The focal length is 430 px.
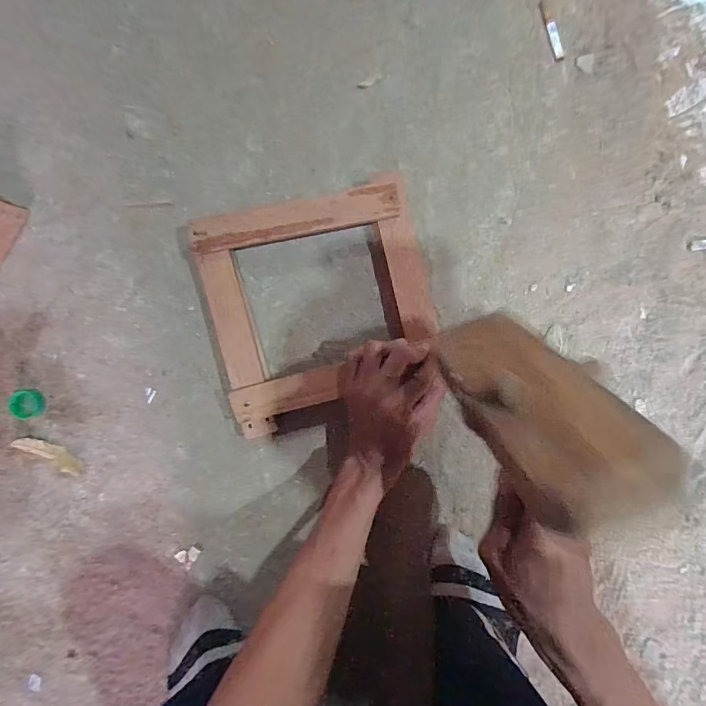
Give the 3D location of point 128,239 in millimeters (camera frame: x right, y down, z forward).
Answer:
(-246, -124, 474)

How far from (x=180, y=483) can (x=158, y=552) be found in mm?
82

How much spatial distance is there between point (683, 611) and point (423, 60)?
25.49 inches

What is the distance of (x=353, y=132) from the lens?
455mm

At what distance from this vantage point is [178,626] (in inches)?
18.37

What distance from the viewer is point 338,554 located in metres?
0.35

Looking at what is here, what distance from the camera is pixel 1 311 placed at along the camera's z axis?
470 mm

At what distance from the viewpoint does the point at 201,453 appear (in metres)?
0.48

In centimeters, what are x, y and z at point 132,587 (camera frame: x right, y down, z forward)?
(-24.6, 26.1, 48.1)

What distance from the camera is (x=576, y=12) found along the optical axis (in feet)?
1.52

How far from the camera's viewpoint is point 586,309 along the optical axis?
1.552ft

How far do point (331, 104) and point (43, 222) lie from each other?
335 mm

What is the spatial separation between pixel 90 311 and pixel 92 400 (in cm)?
9.8

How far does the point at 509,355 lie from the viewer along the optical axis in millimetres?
291

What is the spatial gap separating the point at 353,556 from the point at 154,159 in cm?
44.8

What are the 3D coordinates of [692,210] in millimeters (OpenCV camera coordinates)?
(379, -159, 483)

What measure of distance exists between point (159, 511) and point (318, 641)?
0.25 metres

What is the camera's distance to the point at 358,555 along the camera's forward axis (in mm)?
364
